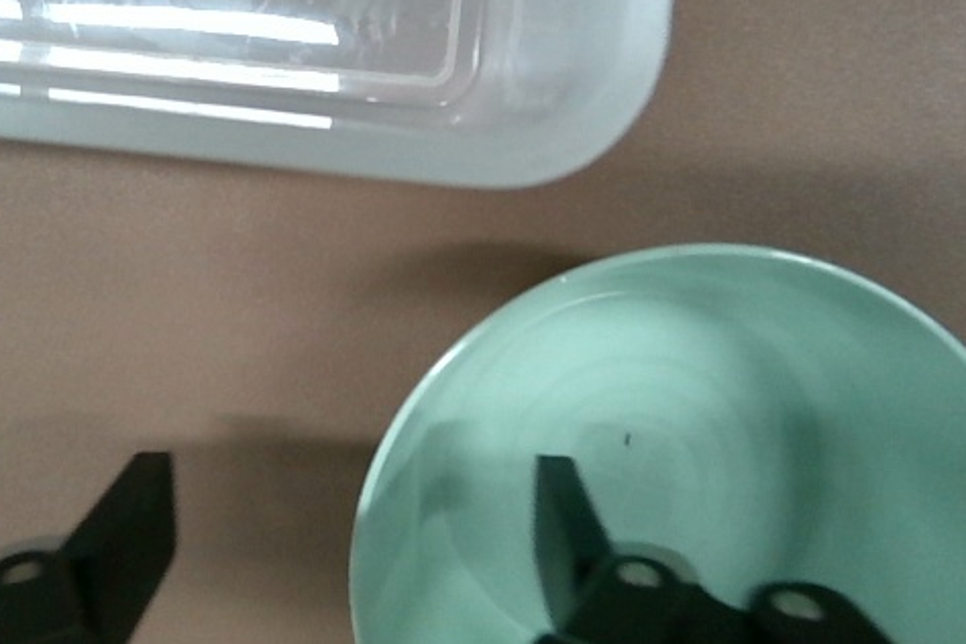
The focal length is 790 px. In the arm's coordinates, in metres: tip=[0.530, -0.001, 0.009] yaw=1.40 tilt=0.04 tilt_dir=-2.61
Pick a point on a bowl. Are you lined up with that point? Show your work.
Bowl: at (803, 394)
Spot straight below the gripper: (352, 517)
Gap right in the picture ≈ 0.098 m
Gap up in the picture ≈ 0.022 m
Picture right, in the arm's axes = (cos(yaw), sin(yaw)) = (cos(1.40), sin(1.40)) = (0.170, 0.985)
Picture up, in the arm's axes = (-sin(yaw), cos(yaw)) = (-0.985, 0.170)
Move = gap right × picture right + gap up × picture up = 0.098 × (0.170, 0.985) + 0.022 × (-0.985, 0.170) = (-0.005, 0.100) m
New position = tip + move = (0.530, -0.001) + (-0.005, 0.100) = (0.525, 0.099) m
Distance to move = √((-0.005)² + 0.100²) = 0.100 m
Lined up (within 0.02 m)? 0.100 ≥ 0.02, so no
